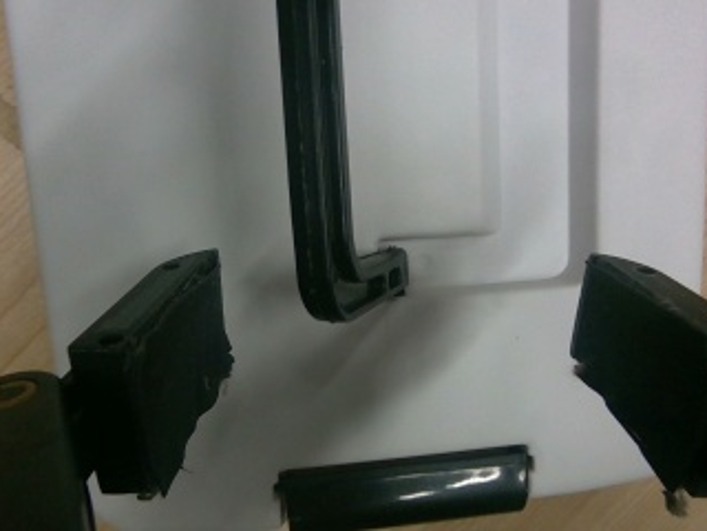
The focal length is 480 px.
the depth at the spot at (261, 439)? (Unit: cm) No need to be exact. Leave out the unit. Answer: 13
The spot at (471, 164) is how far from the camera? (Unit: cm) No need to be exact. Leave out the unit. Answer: 13
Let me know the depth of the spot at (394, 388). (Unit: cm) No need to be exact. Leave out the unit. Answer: 13
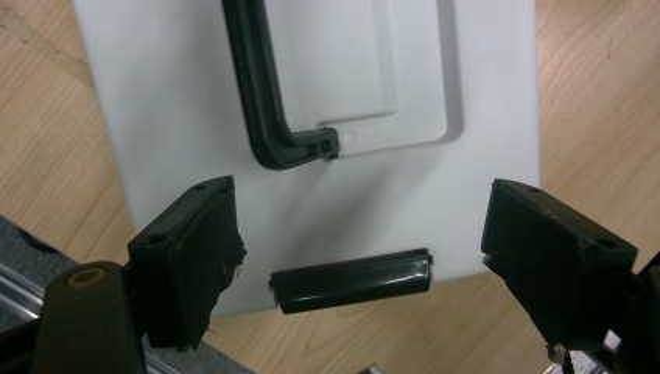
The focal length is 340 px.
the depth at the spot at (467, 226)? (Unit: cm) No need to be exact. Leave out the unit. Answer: 15
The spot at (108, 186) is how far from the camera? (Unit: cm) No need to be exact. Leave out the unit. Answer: 16
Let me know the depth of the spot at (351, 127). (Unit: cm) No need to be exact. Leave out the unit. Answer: 14
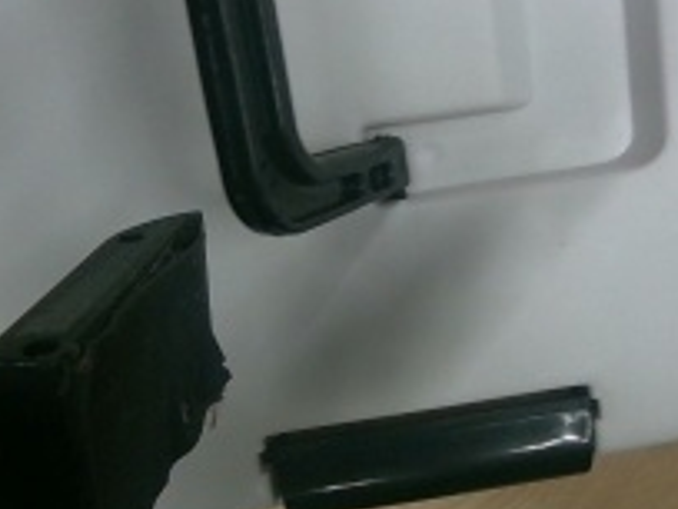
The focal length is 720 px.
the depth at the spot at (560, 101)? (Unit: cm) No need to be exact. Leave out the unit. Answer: 14
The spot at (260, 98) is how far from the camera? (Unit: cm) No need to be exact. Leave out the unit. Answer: 10
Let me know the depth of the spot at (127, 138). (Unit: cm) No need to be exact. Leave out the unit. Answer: 14
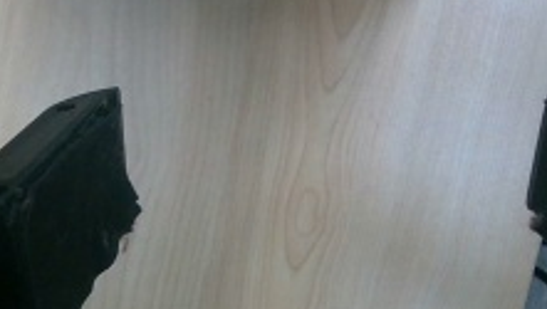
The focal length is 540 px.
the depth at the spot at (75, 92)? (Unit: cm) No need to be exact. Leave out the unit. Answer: 29
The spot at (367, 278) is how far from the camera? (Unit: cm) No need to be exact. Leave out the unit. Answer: 30
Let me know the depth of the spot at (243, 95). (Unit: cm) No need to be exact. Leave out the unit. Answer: 29
